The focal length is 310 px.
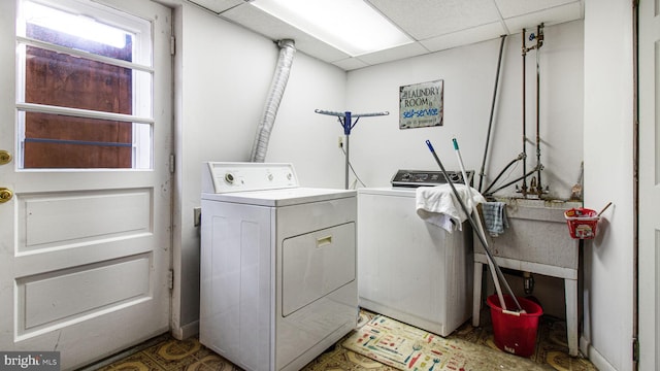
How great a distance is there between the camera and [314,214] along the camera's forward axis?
6.05 ft

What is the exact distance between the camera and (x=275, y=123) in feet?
8.93

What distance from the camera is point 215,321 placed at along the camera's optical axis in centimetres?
191

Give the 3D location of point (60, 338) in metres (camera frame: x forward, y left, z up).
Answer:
(1.66, 1.43, -0.81)

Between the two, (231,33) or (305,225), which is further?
(231,33)

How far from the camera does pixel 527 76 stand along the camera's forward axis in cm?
248

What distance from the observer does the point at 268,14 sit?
2213mm

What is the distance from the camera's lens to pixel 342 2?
2162mm

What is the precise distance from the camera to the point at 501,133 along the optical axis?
2604mm

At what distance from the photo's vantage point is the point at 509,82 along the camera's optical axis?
257 cm

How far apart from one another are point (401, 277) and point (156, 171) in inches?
73.0

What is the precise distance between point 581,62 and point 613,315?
1734mm

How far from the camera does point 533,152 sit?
2467mm

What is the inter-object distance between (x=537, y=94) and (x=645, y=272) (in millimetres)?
1500

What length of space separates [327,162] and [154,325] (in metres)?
2.05

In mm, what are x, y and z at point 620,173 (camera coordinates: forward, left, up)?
(1564, -1446, 59)

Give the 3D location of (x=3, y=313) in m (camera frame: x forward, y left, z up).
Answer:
(1.50, 1.55, -0.61)

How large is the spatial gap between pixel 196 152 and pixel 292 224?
0.93 metres

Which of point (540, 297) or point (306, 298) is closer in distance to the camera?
point (306, 298)

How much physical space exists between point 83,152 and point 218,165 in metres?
0.72

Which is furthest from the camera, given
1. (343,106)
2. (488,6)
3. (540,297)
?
(343,106)

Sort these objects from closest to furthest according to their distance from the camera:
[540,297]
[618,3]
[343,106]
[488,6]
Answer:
1. [618,3]
2. [488,6]
3. [540,297]
4. [343,106]

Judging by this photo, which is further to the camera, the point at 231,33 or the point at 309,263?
the point at 231,33
